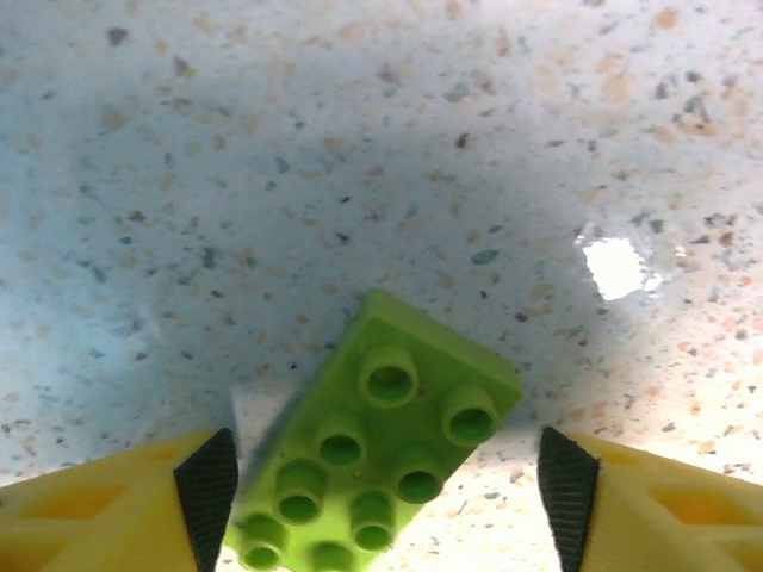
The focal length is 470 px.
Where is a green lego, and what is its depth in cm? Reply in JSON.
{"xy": [407, 396], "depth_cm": 7.5}
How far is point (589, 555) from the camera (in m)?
0.071
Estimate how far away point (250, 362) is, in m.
0.088
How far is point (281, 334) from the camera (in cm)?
8.6
